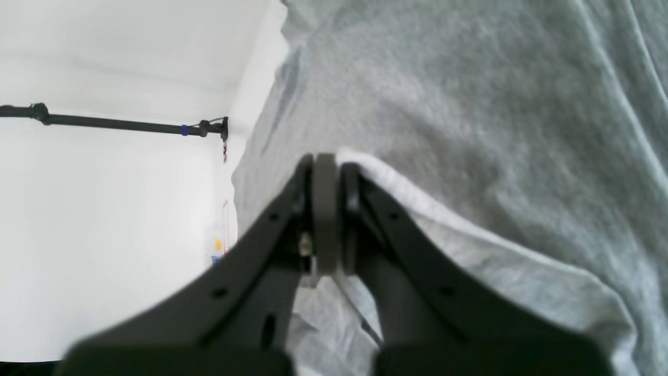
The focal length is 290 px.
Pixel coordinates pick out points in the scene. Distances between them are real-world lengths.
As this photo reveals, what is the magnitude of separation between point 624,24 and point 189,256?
108.7cm

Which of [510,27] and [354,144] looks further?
[354,144]

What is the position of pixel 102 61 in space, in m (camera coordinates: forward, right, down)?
(0.712, -0.584, -0.319)

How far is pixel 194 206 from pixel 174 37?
518 mm

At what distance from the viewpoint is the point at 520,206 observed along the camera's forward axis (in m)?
0.15

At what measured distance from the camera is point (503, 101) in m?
0.16

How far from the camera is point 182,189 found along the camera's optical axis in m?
0.96

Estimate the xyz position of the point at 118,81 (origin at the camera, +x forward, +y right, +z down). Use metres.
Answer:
(0.771, -0.588, -0.290)

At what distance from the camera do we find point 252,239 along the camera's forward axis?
2.97 inches

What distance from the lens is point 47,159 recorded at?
2.585 ft

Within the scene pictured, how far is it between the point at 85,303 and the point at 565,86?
1166 millimetres

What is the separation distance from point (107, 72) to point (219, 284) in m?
0.95

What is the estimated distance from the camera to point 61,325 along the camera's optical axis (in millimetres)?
810

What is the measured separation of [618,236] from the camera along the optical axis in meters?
0.12

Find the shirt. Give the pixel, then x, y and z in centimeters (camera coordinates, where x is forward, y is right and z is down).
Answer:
(470,104), at (18.1, 8.6, -5.3)

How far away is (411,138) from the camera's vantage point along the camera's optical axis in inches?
8.80

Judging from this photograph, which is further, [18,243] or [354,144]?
[18,243]

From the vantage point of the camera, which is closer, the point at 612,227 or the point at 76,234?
the point at 612,227
